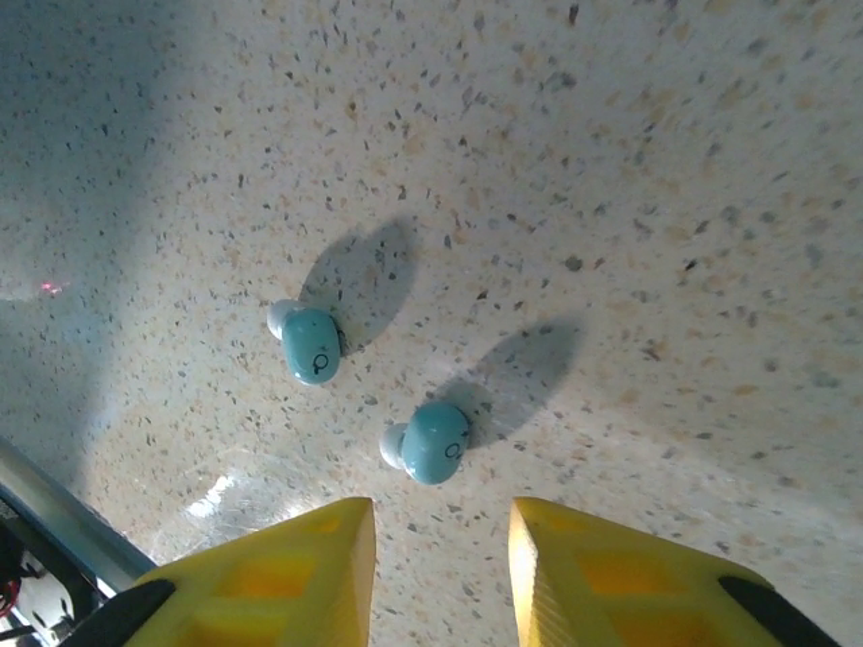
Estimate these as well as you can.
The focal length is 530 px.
The estimated width of the pale blue earbud located at (426,448) is 0.017 m.
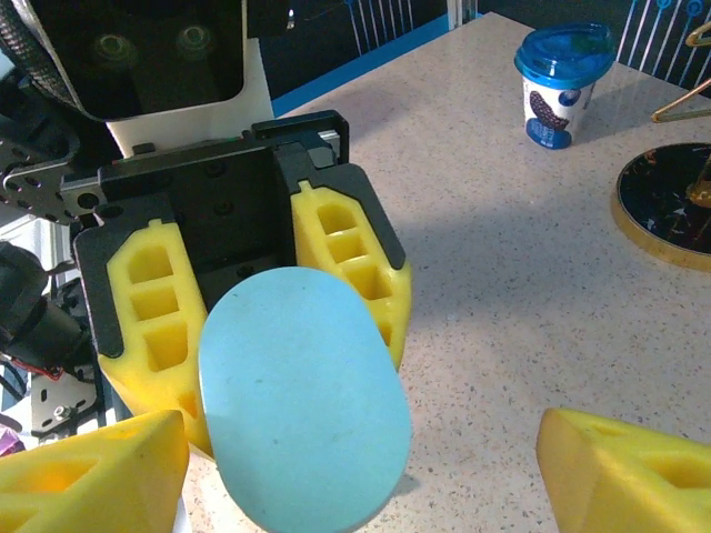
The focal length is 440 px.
The estimated width of the blue-lidded cup is 0.089 m.
